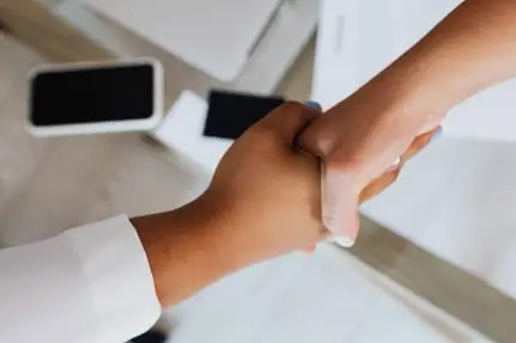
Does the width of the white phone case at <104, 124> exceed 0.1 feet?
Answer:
yes
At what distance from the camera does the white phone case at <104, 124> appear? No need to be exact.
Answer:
5 feet
